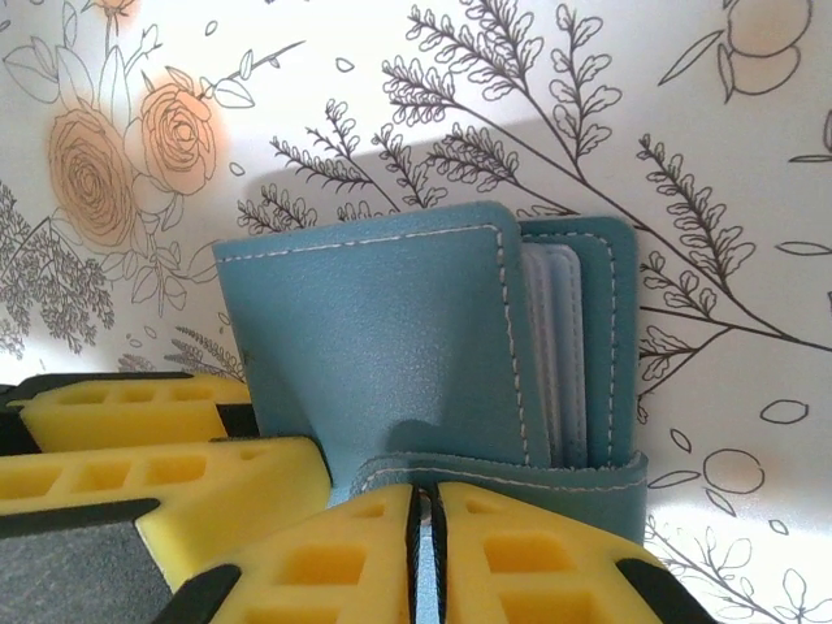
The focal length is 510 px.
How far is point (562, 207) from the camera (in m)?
0.087
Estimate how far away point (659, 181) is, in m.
0.079
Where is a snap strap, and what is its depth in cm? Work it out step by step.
Pixel: (520, 475)
Opposite edges: (382, 455), (645, 499)
Apparent span = √((645 - 382)² + (499 - 455)²) = 267 px
Physical span ≈ 4.8 cm
Depth = focal length · physical span / apparent span = 510 · 4.8 / 267 = 9.2 cm
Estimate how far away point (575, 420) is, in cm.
8.7
